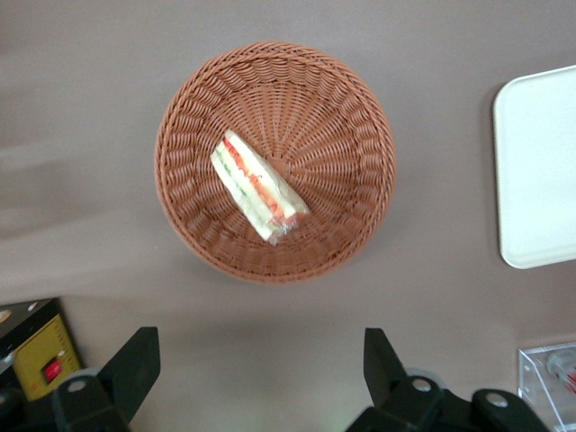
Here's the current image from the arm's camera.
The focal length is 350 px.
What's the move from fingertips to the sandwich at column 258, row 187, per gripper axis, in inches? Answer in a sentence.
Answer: The sandwich at column 258, row 187 is 0.8 inches to the left, 2.0 inches up and 9.2 inches forward.
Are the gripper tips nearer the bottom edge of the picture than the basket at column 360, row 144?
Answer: Yes.
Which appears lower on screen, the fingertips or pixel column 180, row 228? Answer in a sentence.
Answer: In the photo, the fingertips appear lower than pixel column 180, row 228.
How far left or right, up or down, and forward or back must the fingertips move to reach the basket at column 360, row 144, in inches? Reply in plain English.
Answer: 4.1 inches to the right, 4.0 inches up and 12.0 inches forward in the gripper frame.
